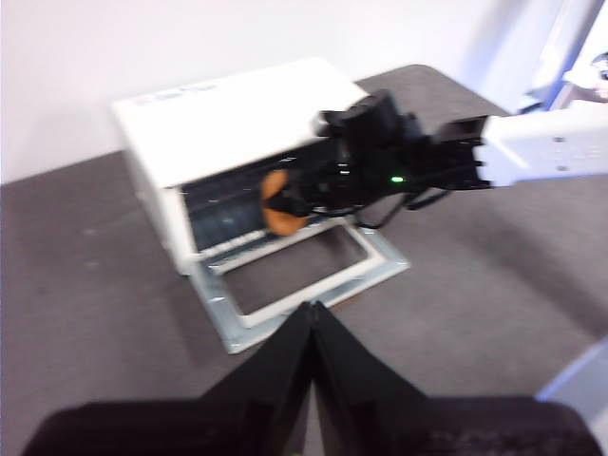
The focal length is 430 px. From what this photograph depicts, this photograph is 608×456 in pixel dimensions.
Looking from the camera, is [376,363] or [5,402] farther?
[5,402]

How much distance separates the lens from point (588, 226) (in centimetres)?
78.0

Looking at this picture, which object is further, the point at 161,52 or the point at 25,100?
the point at 161,52

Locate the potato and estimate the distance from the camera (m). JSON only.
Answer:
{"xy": [284, 223], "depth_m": 0.620}

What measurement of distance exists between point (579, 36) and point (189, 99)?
5.412ft

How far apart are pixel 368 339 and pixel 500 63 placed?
4.096ft

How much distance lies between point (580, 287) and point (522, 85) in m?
1.227

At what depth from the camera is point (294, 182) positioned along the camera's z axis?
57.3cm

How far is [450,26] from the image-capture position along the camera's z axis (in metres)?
1.195

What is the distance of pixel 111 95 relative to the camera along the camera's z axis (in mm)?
779

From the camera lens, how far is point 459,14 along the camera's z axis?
1.187 metres

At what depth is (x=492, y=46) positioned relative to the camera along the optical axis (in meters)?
1.374

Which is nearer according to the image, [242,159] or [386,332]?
[242,159]

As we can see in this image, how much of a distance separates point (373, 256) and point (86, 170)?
1.813 feet

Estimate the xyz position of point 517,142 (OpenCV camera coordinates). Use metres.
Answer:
(0.195, -0.082, 0.411)

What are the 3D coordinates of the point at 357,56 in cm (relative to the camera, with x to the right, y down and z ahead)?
(11.4, -42.3, 106.3)

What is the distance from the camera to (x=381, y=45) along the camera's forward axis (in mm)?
1087

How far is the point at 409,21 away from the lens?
109.1 cm

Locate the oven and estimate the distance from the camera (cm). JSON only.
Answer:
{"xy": [227, 118], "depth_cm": 60.5}
